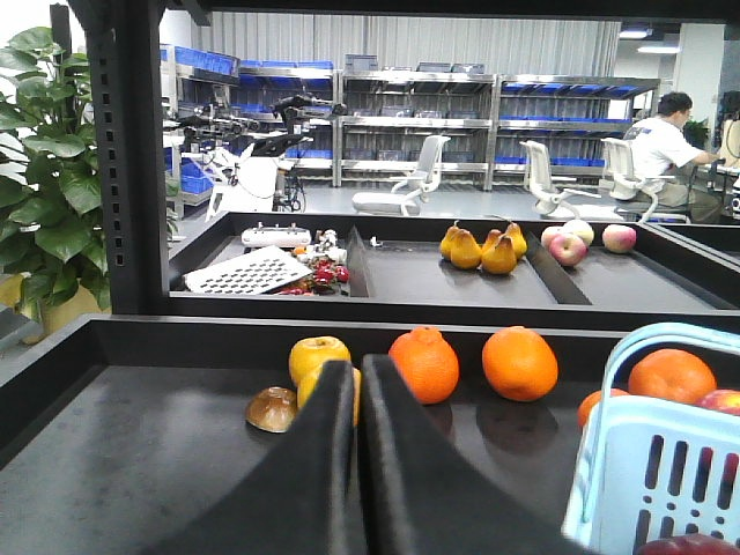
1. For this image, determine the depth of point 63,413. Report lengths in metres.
0.676 metres
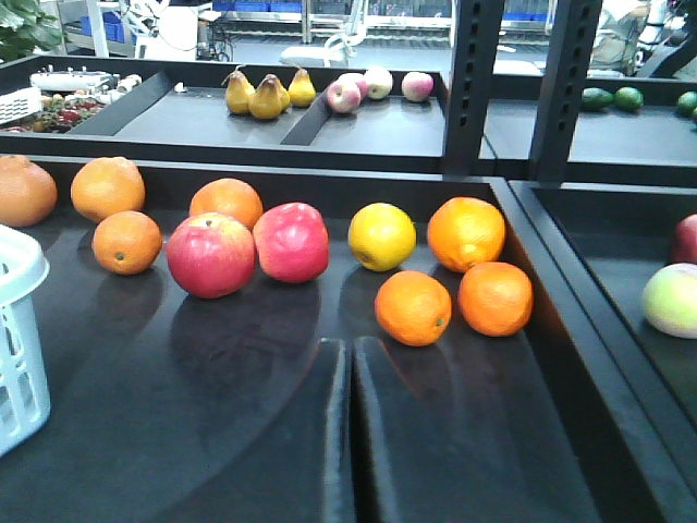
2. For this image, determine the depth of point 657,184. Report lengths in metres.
0.862 metres
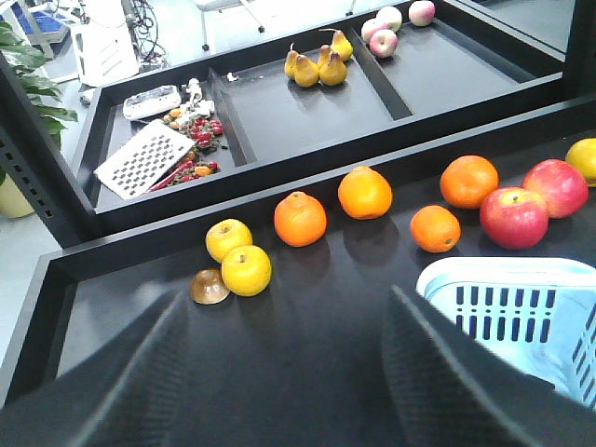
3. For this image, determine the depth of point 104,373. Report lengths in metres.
0.077 metres
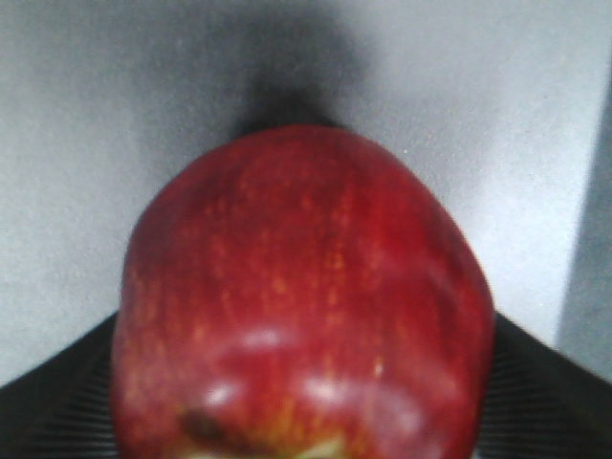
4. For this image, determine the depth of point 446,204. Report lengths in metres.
0.134 metres
